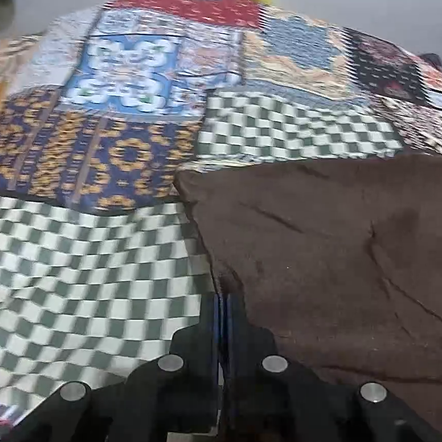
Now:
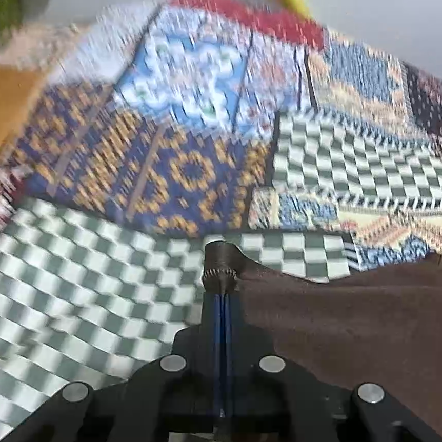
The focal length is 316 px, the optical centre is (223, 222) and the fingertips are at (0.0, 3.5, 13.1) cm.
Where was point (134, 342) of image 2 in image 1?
[77, 302]
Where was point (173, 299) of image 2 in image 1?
[109, 264]
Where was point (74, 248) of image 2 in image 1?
[31, 232]
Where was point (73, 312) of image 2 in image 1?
[30, 283]
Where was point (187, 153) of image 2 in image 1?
[125, 139]
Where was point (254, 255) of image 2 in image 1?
[174, 218]
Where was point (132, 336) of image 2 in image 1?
[76, 298]
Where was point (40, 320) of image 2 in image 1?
[6, 292]
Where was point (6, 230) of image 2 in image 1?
out of view
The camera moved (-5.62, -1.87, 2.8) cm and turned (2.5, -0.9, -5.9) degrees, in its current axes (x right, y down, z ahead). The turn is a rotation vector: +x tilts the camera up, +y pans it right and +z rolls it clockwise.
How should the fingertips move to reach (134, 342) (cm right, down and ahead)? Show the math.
Same point in image 1: (77, 302)
Lens distortion: too large to triangulate
Depth by eye ≈ 18.9 cm
Right of the camera ≈ -5.8 cm
Down from the camera ≈ 7.8 cm
Offset = (right, down, depth) - fingertips = (-5.8, 7.8, 18.9) - (0.0, 3.5, 13.1) = (-5.8, 4.3, 5.8) cm
If I closed now, would that point be between the fingertips? no
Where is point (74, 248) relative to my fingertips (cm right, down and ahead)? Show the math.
Same point in image 1: (31, 232)
Lens distortion: too large to triangulate
Depth by eye ≈ 22.0 cm
Right of the camera ≈ -11.4 cm
Down from the camera ≈ 2.0 cm
Offset = (right, down, depth) - fingertips = (-11.4, 2.0, 22.0) - (0.0, 3.5, 13.1) = (-11.4, -1.5, 8.9) cm
If I closed now, would that point be between the fingertips? no
